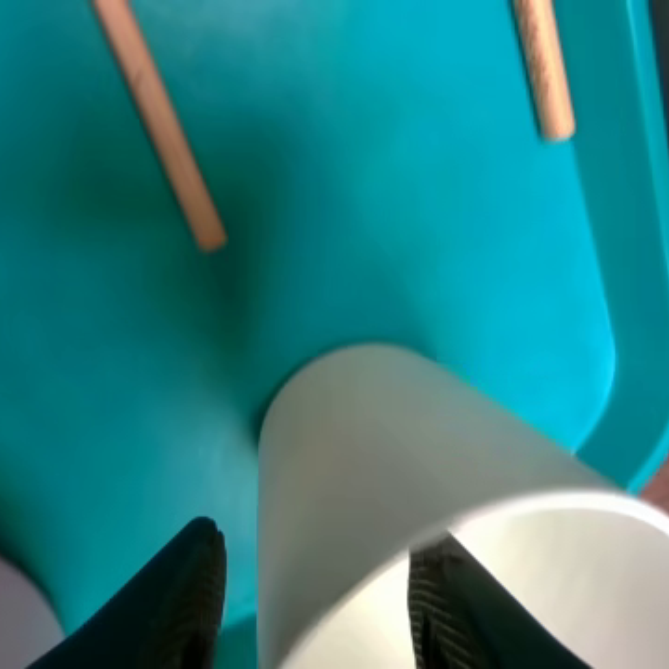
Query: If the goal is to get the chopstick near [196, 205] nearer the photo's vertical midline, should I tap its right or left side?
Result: left
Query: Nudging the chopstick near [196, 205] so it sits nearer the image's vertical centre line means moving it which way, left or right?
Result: right
